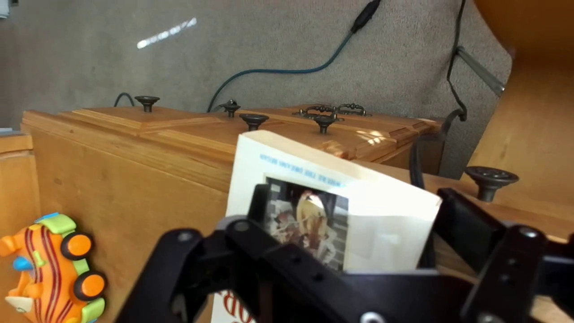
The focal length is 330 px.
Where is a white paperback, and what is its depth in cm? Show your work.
Location: (345, 211)
Endpoints: (232, 174), (423, 246)
Apparent size = √((423 - 232)² + (246 - 174)²) = 204 px
Real size ≈ 9.6 cm
Distance from the camera = focal length · real size / apparent size = 330 · 9.6 / 204 = 15.5 cm
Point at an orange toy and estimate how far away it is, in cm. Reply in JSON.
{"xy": [56, 294], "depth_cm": 32.0}
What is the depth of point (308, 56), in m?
1.02
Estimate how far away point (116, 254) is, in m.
0.33
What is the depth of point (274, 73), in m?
1.11
